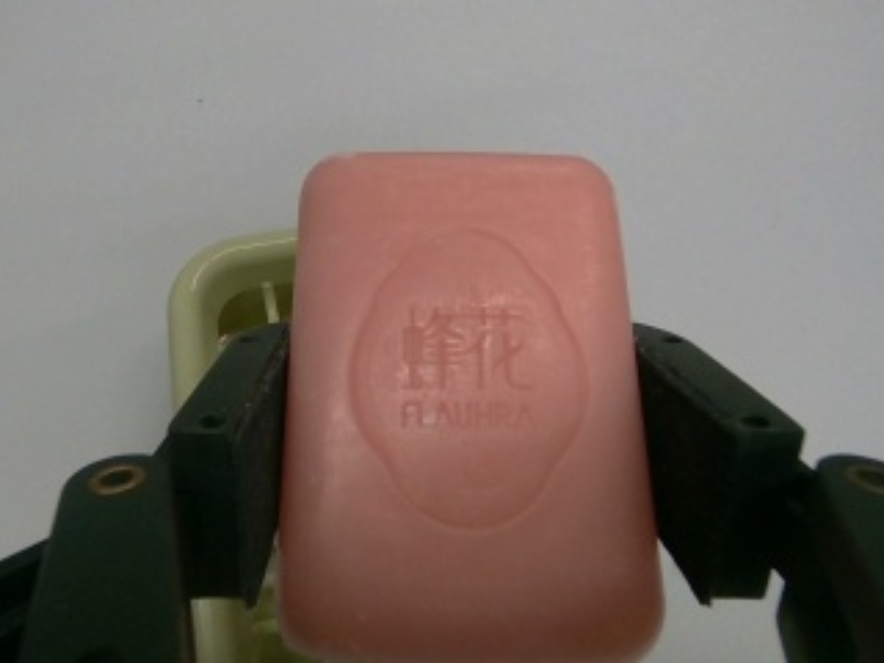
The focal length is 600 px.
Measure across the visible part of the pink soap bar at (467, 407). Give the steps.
True size ≈ 4.8 cm
Endpoints: (288, 407), (639, 407)
Apparent size = 639 - 288 = 351 px
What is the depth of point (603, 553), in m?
0.07
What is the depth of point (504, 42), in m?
0.24
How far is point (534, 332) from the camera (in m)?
0.08
